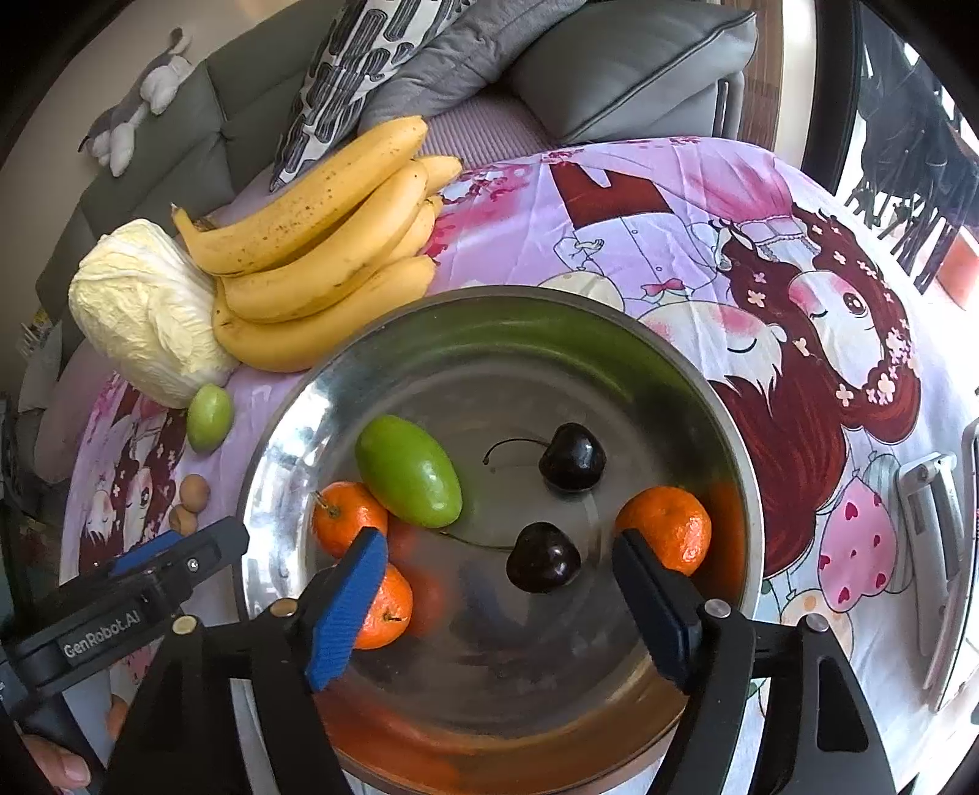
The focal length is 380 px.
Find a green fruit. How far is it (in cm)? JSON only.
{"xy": [405, 468], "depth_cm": 14.9}
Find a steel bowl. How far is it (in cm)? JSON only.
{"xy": [511, 691], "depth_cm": 13.0}
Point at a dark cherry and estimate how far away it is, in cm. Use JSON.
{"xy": [545, 561], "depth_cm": 13.4}
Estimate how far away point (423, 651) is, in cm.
14.5
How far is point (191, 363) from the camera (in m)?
0.187
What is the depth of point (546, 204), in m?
0.252
